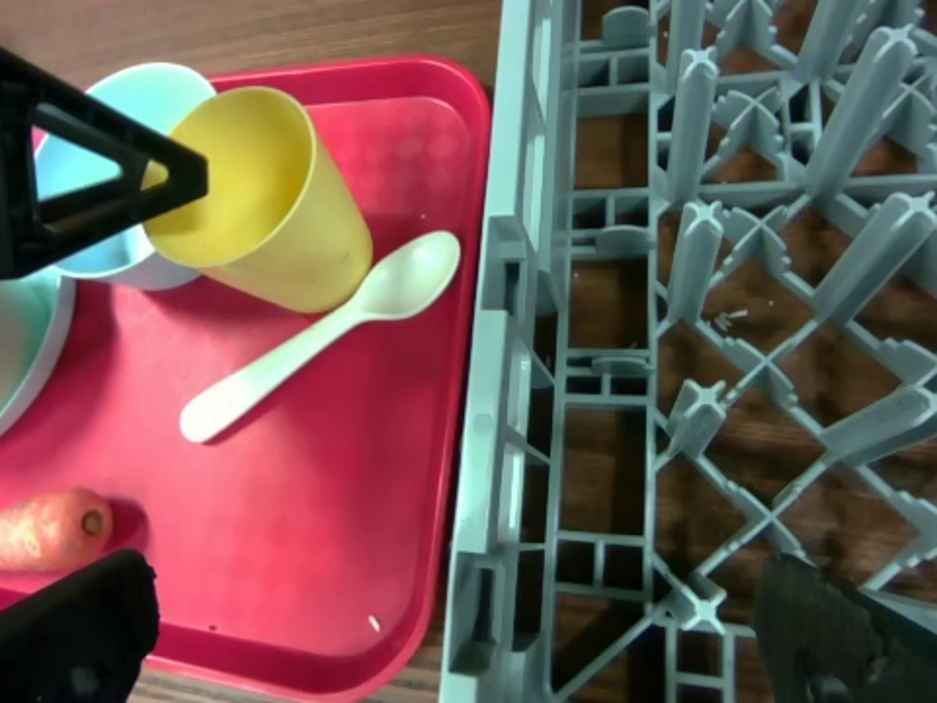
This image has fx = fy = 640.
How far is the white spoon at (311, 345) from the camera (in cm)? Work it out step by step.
Real size ≈ 16.0 cm
Endpoints: (181, 432), (459, 247)
Size in pixels = √((459 − 181)² + (432 − 247)²) = 334 px
Distance = focal length × real size / size in pixels = 640 × 16.0 / 334 = 30.7 cm
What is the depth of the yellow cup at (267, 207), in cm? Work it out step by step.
Real size ≈ 7.3 cm
Endpoints: (235, 288), (305, 112)
Size in pixels = √((305 − 235)² + (288 − 112)²) = 189 px
Distance = focal length × real size / size in pixels = 640 × 7.3 / 189 = 24.7 cm
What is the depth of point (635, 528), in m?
0.244
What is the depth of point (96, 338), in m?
0.343
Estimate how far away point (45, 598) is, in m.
0.074
